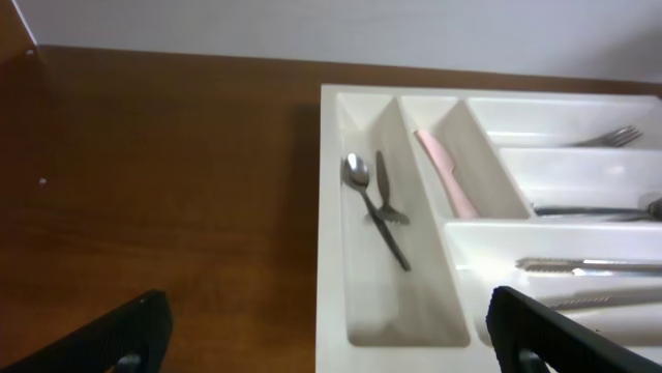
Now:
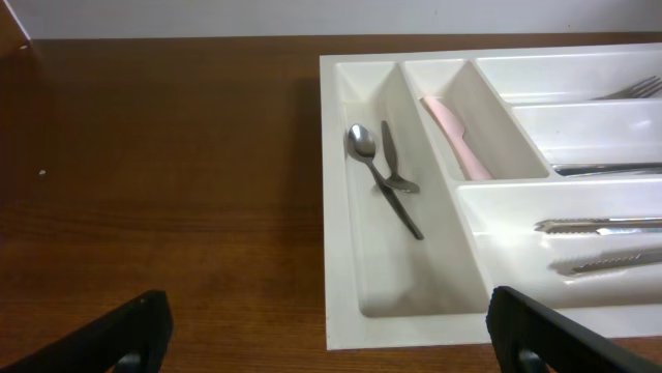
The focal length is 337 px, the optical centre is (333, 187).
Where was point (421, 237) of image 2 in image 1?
[408, 268]
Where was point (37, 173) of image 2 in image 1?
[37, 181]
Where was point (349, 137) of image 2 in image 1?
[345, 165]
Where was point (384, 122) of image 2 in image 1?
[379, 153]
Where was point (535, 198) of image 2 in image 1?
[516, 238]
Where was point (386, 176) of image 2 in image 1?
[378, 206]
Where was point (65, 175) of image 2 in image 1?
[64, 185]
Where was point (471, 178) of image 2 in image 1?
[458, 213]
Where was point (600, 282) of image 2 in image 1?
[573, 321]
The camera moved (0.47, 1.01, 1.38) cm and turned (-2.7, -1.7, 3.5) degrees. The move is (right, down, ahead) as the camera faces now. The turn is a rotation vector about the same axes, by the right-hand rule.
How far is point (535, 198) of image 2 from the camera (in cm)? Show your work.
Same point in image 1: (516, 238)
Lens distortion: small
Without the rotation = (516, 238) rotated by (2.7, 1.7, -3.5) degrees = (530, 211)
Disparity in y = 211 - 198 = 13 px
Pixels from centre = 211 - 187 = 24 px
Depth = (focal length · move down - pixels from centre · move ahead) / disparity = (337 · 1.01 - 24 · 1.38) / 13 = (340.37 - 33.12) / 13 = 307.25 / 13 = 23.6 cm
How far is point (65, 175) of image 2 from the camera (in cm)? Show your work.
Same point in image 1: (64, 185)
Lens distortion: small
Without the rotation = (64, 185) rotated by (2.7, 1.7, -3.5) degrees = (80, 185)
Disparity in x = 80 - 65 = 15 px
Pixels from centre = 80 - 333 = -253 px
Depth = (focal length · move right - pixels from centre · move ahead) / disparity = (337 · 0.47 - (-253) · 1.38) / 15 = (158.39 - (-349.14)) / 15 = 507.53 / 15 = 33.8 cm
